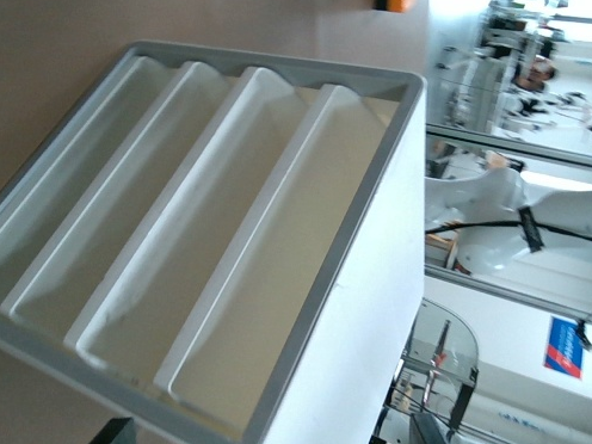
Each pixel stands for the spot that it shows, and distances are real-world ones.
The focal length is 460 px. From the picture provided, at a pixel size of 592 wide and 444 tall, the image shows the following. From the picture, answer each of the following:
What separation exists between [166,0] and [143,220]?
0.892ft

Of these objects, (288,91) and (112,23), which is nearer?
(288,91)

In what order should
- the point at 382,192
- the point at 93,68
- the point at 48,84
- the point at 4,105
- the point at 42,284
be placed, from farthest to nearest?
the point at 93,68, the point at 48,84, the point at 4,105, the point at 42,284, the point at 382,192

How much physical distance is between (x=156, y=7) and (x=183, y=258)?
272 mm

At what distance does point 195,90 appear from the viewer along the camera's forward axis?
0.407 m

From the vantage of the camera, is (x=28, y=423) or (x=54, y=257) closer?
(x=54, y=257)

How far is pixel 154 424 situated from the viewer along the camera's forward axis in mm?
241

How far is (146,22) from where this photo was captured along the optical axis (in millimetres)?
461

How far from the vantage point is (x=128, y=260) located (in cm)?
30.5

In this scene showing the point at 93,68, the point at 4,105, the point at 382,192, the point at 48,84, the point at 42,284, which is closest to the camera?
the point at 382,192

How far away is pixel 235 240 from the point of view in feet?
0.974

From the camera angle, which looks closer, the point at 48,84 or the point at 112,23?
the point at 48,84

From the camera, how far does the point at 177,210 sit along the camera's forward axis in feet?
1.107

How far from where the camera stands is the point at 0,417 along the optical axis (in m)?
0.415

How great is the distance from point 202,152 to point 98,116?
0.125m

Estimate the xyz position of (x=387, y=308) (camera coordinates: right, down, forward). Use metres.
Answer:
(0.083, 0.079, 0.415)

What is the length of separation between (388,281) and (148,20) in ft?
1.111

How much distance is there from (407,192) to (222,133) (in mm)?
151

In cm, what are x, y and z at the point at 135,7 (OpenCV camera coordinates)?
(-15.0, -20.0, 44.5)

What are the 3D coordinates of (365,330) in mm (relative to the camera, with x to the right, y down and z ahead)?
(55, 86, 362)

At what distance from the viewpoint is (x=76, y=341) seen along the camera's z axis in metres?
0.283

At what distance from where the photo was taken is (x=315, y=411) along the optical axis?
0.293m

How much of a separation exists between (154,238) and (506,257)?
2.661 feet
